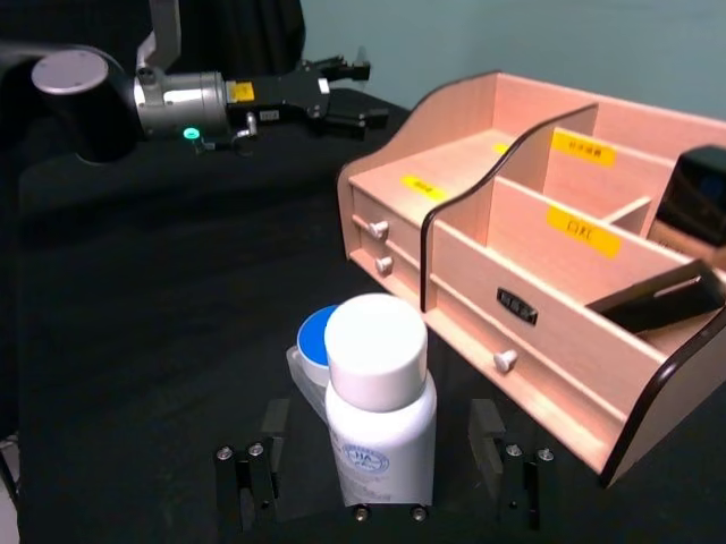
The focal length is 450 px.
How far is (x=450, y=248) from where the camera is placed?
300 mm

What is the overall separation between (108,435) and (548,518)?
0.939ft

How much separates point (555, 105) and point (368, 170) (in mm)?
169

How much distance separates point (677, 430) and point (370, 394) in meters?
0.23

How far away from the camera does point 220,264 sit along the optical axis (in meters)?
0.44

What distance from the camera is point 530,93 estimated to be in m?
0.40

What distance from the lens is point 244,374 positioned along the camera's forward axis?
328mm

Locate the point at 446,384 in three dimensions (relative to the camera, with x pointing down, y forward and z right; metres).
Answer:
(0.078, 0.310, 0.060)

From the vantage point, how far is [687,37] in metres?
0.40

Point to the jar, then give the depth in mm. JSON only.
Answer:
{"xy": [312, 338], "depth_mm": 271}

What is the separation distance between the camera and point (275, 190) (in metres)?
0.56

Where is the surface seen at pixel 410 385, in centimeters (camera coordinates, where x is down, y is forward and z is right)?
(3.8, 15.0, 1.7)

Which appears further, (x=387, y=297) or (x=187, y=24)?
(x=187, y=24)

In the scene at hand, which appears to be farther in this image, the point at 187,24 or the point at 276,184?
the point at 187,24

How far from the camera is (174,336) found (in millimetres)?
367

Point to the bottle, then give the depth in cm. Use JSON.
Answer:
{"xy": [380, 397], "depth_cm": 14.9}

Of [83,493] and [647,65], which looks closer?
[83,493]

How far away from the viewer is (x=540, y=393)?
28.4cm

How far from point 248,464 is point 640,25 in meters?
0.52
